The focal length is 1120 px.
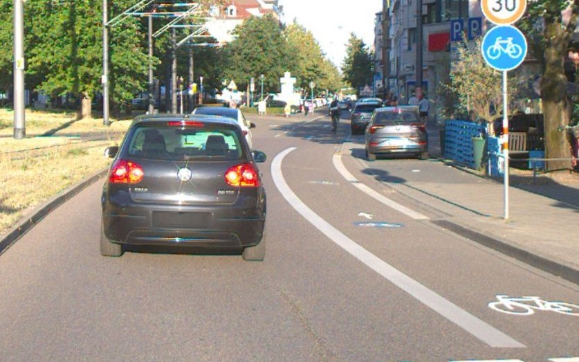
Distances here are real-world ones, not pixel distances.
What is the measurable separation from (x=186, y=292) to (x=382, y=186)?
14.8 meters

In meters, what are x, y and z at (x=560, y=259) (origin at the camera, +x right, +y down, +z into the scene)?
(2.74, 0.75, 11.71)

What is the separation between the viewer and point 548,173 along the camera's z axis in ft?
82.5

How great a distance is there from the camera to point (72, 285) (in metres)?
9.82

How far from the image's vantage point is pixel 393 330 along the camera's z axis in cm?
839

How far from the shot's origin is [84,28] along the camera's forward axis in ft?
198

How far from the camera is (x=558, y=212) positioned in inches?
692

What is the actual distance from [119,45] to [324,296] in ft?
174

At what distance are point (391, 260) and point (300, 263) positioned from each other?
1.08m

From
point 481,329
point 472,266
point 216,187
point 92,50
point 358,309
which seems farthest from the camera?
point 92,50

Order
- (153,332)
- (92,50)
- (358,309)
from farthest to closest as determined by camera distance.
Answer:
(92,50)
(358,309)
(153,332)

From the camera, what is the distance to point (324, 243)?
13590mm

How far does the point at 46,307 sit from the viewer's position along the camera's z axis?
8.70 metres

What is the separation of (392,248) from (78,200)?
7.14m

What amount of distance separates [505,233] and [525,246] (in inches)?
54.4

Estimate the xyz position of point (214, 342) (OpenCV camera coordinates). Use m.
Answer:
(-0.51, 1.04, 7.58)

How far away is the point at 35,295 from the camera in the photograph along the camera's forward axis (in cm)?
923

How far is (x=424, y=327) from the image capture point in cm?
852

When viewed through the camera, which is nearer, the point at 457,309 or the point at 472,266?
the point at 457,309

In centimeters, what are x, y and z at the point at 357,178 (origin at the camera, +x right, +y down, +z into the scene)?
(156, -6, 2619)

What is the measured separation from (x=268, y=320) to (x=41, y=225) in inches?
256

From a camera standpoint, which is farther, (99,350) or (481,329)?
(481,329)

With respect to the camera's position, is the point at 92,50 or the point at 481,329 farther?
the point at 92,50
